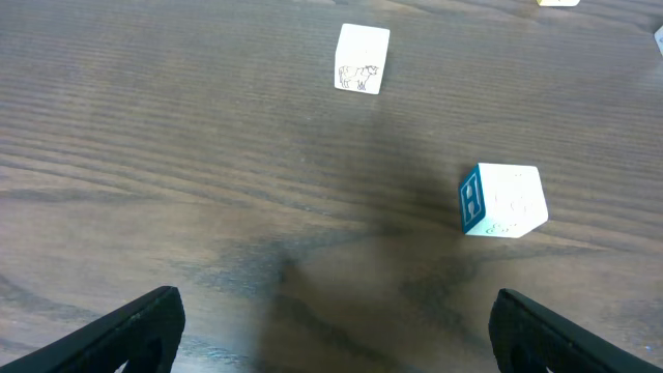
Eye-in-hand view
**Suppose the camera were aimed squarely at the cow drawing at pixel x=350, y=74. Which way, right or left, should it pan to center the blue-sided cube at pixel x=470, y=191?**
right

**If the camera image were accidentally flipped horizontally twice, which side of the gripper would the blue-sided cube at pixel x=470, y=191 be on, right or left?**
right

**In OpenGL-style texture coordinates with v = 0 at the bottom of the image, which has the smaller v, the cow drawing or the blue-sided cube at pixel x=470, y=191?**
the blue-sided cube

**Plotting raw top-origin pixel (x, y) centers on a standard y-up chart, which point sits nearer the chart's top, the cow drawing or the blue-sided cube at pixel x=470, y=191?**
the blue-sided cube

